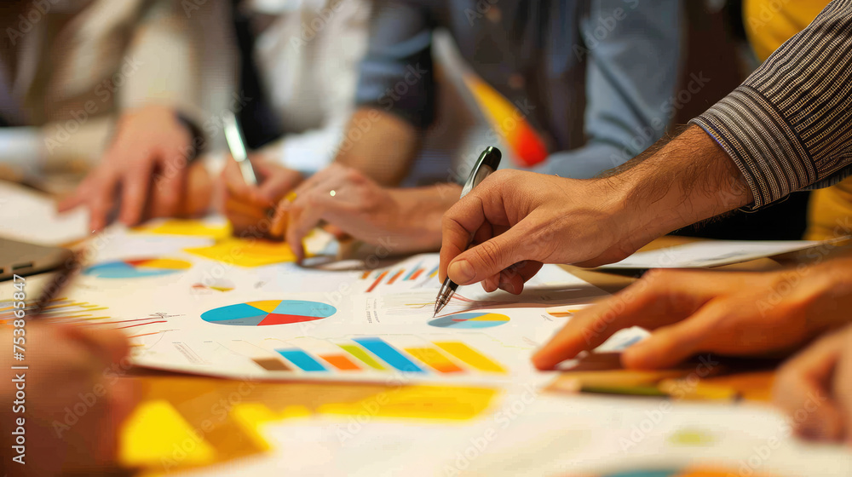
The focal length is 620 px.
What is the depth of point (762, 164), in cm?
50.0
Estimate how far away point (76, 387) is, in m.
0.363
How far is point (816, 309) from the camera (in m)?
0.398
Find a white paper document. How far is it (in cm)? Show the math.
Location: (713, 253)
Endpoints: (599, 267), (836, 239)
Size in the image = √((836 - 599)² + (267 - 239)²) = 239 px
Physical size ≈ 22.9 cm
Depth = focal length × physical size / size in the image = 620 × 22.9 / 239 = 59.4 cm
